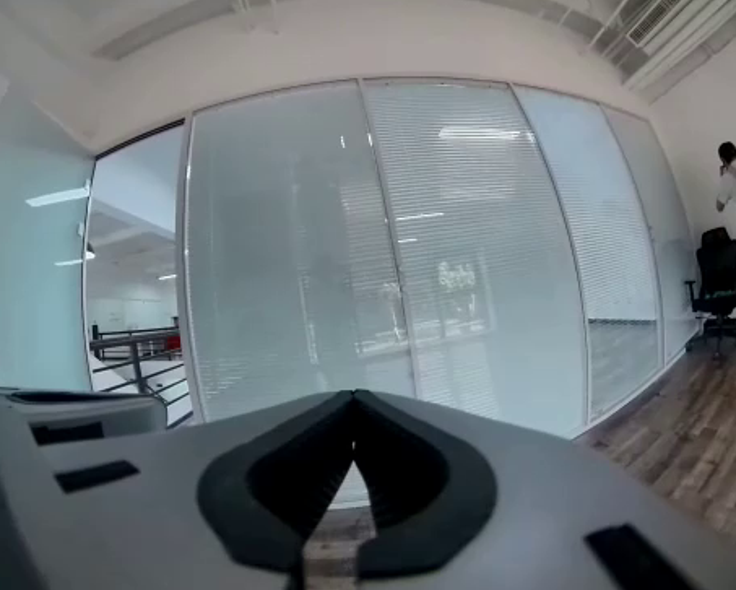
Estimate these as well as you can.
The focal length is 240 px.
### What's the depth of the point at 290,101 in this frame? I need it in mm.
1257 millimeters

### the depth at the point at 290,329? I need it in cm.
122.4 centimeters

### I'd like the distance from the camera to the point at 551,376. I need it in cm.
134.2 centimeters

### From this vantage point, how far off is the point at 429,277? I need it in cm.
129.2 centimeters

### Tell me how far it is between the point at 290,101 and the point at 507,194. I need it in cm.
151.0 centimeters

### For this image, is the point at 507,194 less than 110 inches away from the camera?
yes

